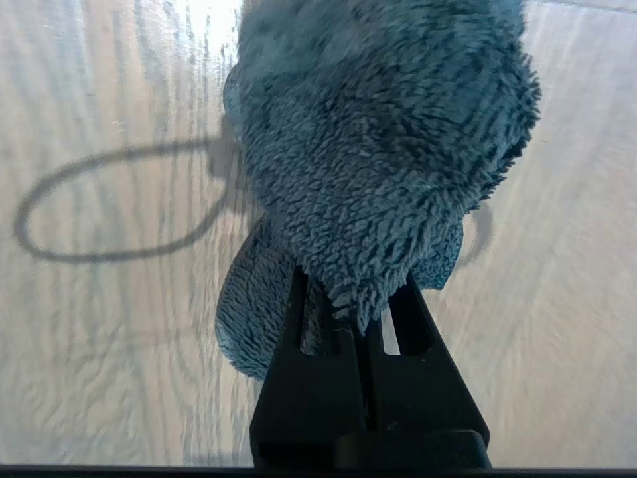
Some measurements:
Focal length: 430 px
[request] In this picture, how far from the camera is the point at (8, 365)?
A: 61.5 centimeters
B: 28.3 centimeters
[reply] B: 28.3 centimeters
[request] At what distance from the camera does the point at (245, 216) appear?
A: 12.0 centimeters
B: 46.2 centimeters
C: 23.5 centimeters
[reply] C: 23.5 centimeters
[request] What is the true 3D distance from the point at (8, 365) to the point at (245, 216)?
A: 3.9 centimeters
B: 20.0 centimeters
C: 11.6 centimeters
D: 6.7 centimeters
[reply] B: 20.0 centimeters
